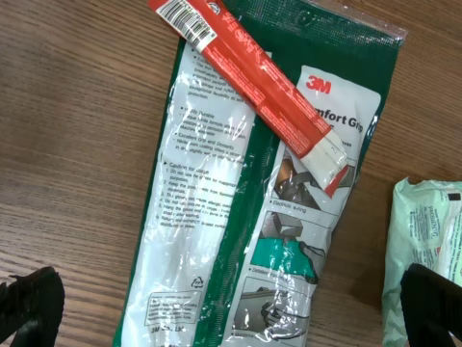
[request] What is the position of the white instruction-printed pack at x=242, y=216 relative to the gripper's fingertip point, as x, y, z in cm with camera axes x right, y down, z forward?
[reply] (0.3, -0.7, 10.4)
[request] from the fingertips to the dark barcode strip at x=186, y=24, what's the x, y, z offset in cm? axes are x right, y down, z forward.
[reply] (-2.8, -11.5, 7.4)
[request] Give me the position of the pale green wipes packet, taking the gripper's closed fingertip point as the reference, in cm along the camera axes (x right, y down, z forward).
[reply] (13.3, -1.1, 11.1)
